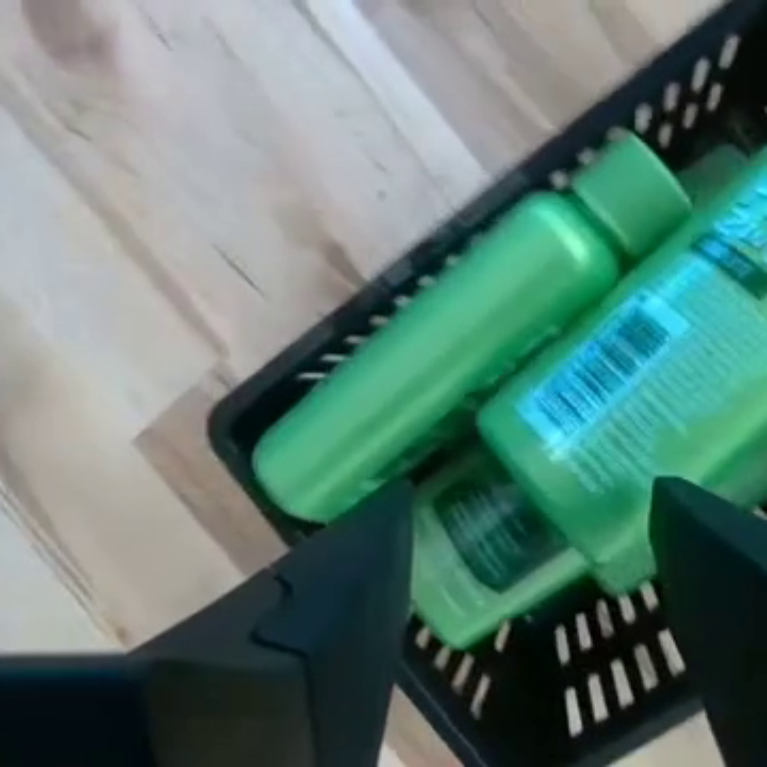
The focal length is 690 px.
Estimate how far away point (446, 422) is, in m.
0.128
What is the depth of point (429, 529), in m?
0.141
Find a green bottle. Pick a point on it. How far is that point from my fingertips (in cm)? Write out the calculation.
Where the fingertips would meet: pixel (545, 500), depth ≈ 10.9 cm
Green bottle: pixel (537, 269), depth ≈ 11.9 cm
Forward = object depth - fingertip depth = 11.9 - 10.9 = 1.0 cm
Right of the fingertips ≈ 0.0 cm
Down from the fingertips ≈ -3.8 cm
Total distance = √(forward² + right² + down²) = √(1.0² + 0.0² + (-3.8)²) = 3.9 cm
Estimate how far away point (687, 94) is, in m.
0.130
